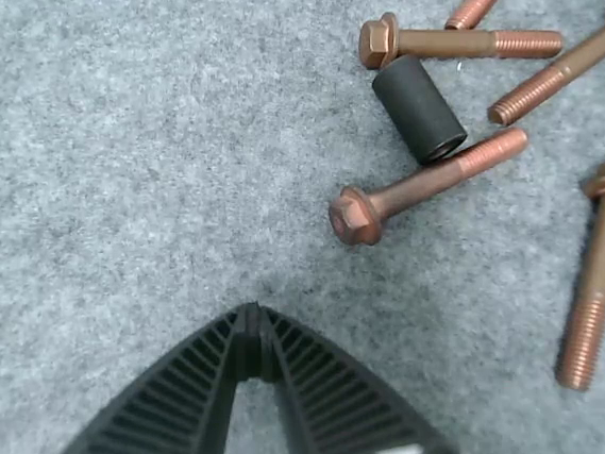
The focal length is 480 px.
| pixel <304, 229> observed depth | 16.3cm |
| direct distance pixel <443, 314>–the sleeve at <420, 105> | 6.9cm |
| lens-to-sleeve at <420, 105> distance | 16.1cm |
